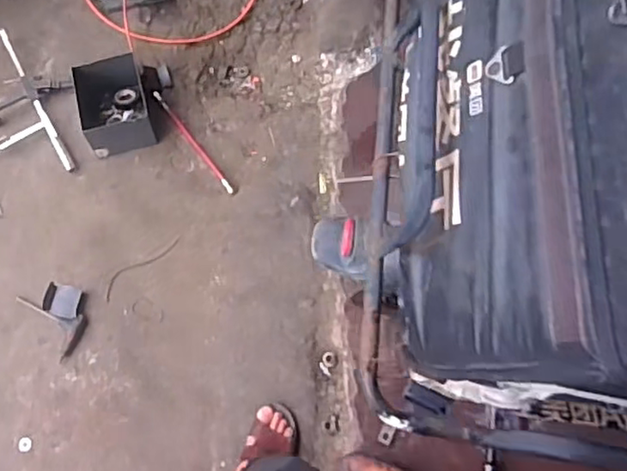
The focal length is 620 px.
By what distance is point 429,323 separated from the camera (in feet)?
1.837

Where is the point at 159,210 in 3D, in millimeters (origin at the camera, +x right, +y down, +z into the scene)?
(-355, -57, 1390)

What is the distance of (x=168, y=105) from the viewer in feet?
4.788

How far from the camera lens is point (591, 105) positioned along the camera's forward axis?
41.7cm

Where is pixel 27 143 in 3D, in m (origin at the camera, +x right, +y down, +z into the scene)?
(-0.705, -0.223, 1.418)

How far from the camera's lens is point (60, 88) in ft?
4.724

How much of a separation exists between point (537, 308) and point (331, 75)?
1.121m

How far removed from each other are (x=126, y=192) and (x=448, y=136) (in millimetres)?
1000

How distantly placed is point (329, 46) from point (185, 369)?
83.5 cm

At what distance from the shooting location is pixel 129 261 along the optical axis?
1364mm

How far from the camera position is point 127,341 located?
4.422ft

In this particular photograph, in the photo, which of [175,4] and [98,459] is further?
[175,4]

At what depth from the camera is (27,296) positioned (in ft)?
4.414

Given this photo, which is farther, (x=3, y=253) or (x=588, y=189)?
(x=3, y=253)

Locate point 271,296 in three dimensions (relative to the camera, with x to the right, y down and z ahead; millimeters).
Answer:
(-93, 123, 1321)

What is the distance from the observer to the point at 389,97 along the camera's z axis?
66.3 centimetres

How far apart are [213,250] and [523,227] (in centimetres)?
96.3

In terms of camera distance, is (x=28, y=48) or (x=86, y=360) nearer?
(x=86, y=360)

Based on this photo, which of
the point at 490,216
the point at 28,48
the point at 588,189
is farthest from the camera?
the point at 28,48

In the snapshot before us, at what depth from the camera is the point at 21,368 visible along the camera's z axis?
4.287 feet

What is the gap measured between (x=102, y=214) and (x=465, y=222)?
3.440 ft

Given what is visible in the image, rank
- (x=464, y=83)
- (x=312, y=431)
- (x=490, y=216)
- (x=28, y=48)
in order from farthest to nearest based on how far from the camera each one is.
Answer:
(x=28, y=48) > (x=312, y=431) > (x=464, y=83) > (x=490, y=216)

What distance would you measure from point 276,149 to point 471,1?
91.1 centimetres
